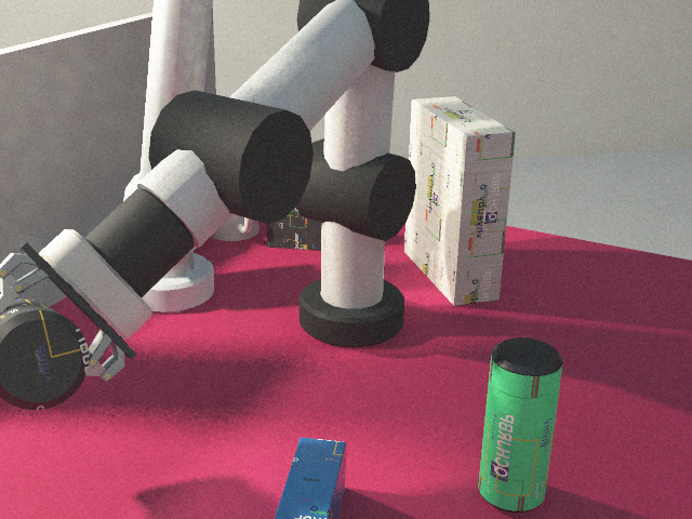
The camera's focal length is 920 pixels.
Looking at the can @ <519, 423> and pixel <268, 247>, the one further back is pixel <268, 247>.
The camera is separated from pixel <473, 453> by 0.81 m.
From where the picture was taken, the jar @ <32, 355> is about 0.59 m away.
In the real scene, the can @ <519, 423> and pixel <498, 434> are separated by 0.02 m, point to point.
